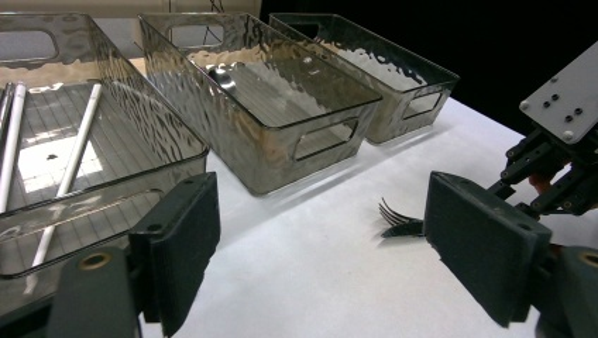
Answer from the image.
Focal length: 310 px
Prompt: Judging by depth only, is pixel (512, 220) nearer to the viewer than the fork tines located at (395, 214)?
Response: yes

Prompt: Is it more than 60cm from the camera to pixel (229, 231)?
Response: no

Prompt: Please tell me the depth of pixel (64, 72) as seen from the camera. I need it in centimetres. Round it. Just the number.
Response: 34

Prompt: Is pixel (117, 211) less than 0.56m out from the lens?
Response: yes

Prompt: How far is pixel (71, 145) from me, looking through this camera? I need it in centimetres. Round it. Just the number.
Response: 27

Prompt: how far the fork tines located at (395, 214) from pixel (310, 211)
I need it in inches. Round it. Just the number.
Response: 3

